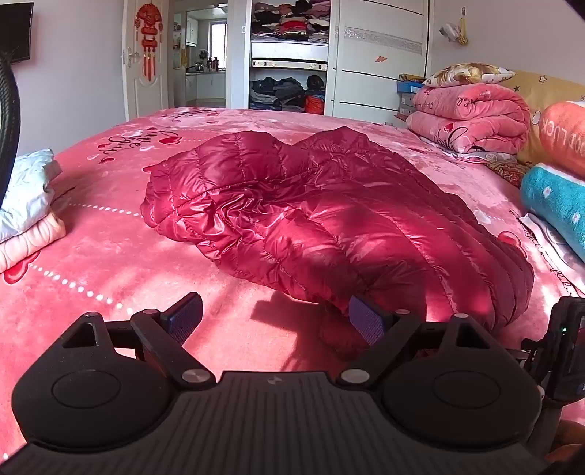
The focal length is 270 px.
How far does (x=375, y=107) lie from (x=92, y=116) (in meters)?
2.366

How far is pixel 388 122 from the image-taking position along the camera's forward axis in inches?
83.26

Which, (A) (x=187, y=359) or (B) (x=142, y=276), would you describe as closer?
(A) (x=187, y=359)

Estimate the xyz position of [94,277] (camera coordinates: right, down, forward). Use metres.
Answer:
(-0.201, 0.053, 0.253)

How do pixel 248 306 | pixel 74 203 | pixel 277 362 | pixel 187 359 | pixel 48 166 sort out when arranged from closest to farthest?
pixel 187 359, pixel 277 362, pixel 248 306, pixel 48 166, pixel 74 203

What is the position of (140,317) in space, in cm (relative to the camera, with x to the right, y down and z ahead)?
(-5.0, 3.3, 8.9)

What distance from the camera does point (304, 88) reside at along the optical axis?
88.94 inches

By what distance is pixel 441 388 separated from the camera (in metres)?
0.047

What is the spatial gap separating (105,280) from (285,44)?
2375 millimetres

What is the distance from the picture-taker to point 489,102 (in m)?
0.726

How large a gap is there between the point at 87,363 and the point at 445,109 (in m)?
1.265

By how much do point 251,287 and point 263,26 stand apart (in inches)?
97.83

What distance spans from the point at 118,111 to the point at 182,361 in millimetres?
2549

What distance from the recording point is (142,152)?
663 millimetres

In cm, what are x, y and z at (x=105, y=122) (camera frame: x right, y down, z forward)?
(-141.1, -90.6, 182.2)

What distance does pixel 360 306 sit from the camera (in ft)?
0.383

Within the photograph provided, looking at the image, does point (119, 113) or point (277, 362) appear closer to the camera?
point (277, 362)

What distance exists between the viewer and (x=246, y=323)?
8.58 inches

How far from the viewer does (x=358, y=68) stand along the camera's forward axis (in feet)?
6.283

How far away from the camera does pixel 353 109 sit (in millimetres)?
2120

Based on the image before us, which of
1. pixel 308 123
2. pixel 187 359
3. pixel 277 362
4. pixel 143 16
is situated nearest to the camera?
pixel 187 359

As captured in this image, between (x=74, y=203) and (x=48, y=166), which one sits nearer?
(x=48, y=166)

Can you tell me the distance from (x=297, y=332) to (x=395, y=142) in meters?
0.959
